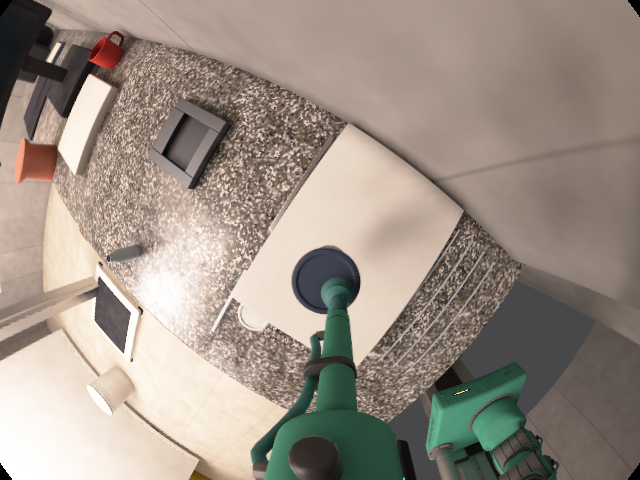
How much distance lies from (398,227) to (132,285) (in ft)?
2.114

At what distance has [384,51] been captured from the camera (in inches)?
5.97

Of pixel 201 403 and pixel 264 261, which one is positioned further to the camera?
pixel 201 403

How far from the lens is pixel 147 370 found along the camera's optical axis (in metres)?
1.638

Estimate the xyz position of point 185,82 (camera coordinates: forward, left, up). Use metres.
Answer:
(0.391, 0.308, 0.360)

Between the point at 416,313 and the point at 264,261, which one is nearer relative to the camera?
the point at 264,261

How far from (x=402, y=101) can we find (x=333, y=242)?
0.232 meters

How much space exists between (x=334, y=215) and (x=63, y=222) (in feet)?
10.417

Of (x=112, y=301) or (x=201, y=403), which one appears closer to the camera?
(x=112, y=301)

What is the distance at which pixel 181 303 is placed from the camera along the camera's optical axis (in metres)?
0.462

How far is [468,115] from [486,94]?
0.132 ft

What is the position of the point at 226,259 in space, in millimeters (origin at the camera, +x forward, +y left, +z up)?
(438, 184, -38)

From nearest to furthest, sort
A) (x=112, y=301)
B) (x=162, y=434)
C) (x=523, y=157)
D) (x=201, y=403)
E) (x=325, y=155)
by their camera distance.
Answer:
(x=523, y=157) < (x=325, y=155) < (x=112, y=301) < (x=201, y=403) < (x=162, y=434)

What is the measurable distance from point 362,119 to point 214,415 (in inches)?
98.68

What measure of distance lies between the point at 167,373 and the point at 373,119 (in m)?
2.428

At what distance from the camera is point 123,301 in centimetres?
147.9

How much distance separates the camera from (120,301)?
147.5 cm

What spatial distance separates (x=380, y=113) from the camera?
276 millimetres

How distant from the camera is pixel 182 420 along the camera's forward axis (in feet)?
5.631

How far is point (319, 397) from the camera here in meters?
0.085

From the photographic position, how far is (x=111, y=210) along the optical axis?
1.472 feet

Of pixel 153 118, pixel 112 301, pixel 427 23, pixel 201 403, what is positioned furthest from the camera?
pixel 201 403

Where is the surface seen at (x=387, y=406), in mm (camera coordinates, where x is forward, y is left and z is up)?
(463, -167, -412)
